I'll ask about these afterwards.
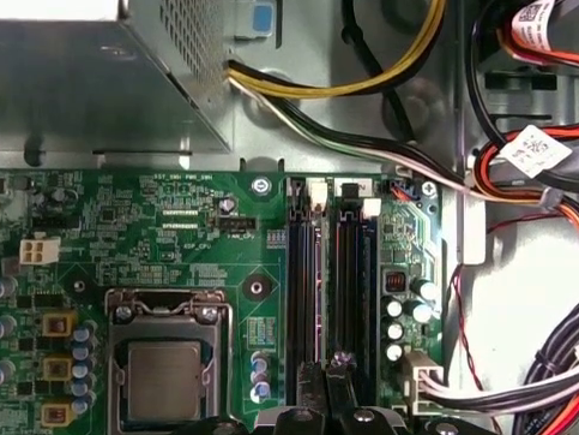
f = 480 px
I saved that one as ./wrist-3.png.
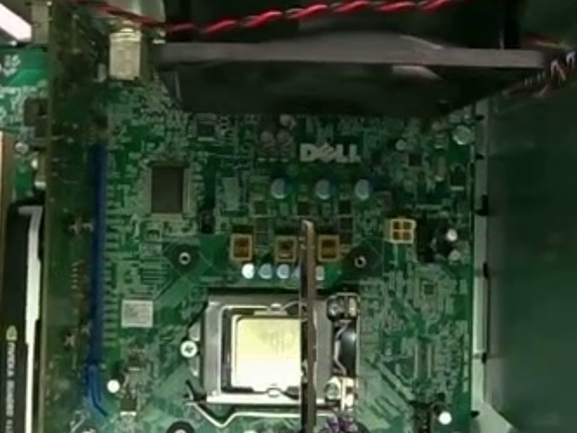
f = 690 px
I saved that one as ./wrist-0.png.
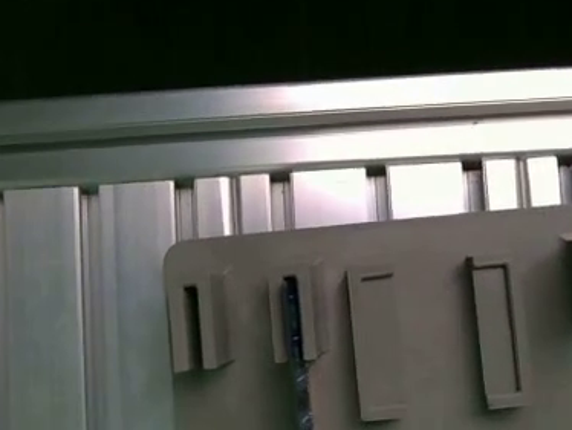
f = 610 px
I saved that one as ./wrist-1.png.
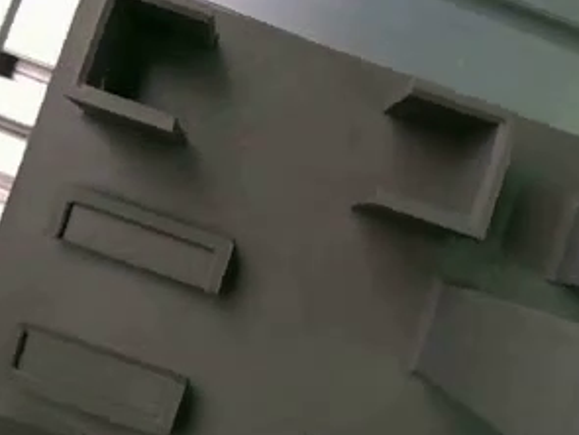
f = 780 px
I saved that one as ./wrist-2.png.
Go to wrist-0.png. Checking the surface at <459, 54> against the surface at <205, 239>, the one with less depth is the surface at <459, 54>.
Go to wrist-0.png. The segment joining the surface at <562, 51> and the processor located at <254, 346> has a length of 16.4 centimetres.
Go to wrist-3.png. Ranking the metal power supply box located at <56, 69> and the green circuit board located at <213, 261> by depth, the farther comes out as the green circuit board.
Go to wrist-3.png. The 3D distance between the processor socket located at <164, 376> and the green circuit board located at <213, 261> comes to 5.1 centimetres.
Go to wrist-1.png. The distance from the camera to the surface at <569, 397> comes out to 22.1 centimetres.
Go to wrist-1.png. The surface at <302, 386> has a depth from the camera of 22.1 centimetres.
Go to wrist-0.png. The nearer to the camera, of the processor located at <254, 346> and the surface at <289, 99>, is the surface at <289, 99>.
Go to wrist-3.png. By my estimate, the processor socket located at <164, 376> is 19.9 centimetres from the camera.
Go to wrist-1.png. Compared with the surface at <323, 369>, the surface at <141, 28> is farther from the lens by 81.3 centimetres.
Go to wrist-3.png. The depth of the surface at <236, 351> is 20.6 centimetres.
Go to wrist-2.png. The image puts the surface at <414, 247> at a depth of 25.9 centimetres.
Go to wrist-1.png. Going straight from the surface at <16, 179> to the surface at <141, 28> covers 84.5 centimetres.
